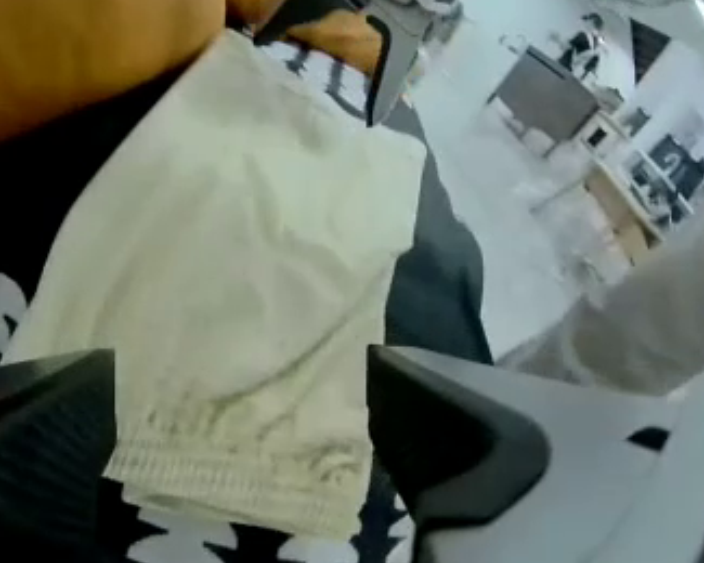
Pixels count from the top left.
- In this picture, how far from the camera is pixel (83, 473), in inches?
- 2.5in
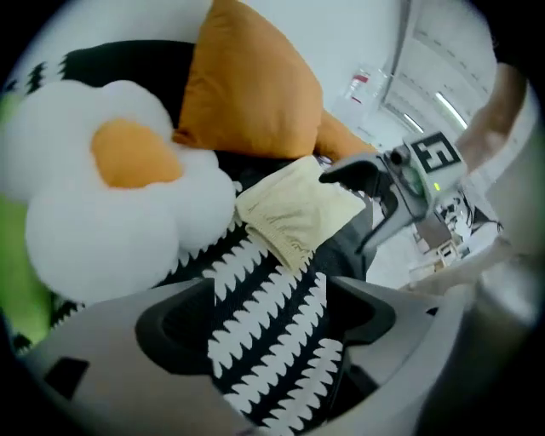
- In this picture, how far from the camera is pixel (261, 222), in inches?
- 9.2in
